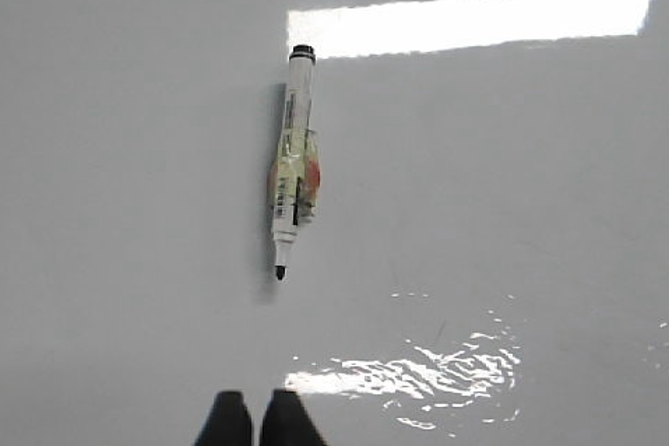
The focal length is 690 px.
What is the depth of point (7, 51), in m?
0.42
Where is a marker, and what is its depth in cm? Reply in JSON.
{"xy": [293, 192], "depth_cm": 38.5}
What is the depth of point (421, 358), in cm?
39.2
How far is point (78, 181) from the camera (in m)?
0.41
